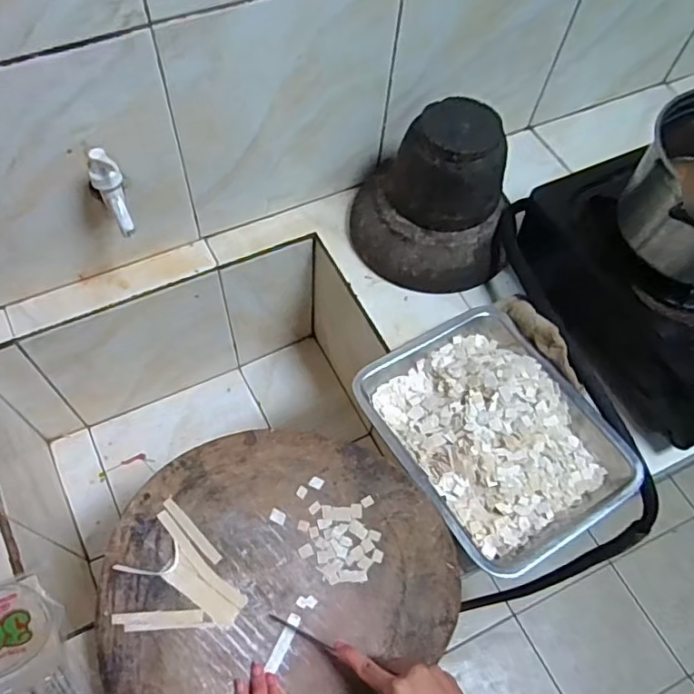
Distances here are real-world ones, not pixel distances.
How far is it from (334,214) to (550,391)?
0.423 m

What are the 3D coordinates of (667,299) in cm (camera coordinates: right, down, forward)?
(36.8, -4.8, 67.4)

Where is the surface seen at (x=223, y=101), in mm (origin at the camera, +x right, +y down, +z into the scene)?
(-152, -286, 700)

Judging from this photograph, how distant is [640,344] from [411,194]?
1.145 ft

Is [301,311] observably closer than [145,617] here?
No

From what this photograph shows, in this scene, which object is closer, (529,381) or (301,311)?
(529,381)

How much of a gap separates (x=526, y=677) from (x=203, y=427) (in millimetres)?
944

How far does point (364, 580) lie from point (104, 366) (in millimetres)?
562

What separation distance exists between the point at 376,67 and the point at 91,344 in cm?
55.0

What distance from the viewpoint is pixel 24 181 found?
641mm

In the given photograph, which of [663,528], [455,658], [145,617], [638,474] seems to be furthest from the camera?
[663,528]

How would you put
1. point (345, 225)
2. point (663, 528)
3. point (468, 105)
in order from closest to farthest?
point (468, 105) → point (345, 225) → point (663, 528)

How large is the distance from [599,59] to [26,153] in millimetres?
858

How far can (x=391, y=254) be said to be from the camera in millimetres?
803

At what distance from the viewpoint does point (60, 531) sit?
0.773 meters

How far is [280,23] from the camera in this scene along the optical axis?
26.10 inches

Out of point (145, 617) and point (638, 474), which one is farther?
point (638, 474)

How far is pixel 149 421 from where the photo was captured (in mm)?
969

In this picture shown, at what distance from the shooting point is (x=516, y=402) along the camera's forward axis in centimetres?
67.1

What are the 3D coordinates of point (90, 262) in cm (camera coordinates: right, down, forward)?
(-35.9, -11.2, 76.8)

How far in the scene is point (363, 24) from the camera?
715 mm

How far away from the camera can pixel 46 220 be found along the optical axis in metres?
0.689

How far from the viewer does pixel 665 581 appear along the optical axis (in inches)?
52.46
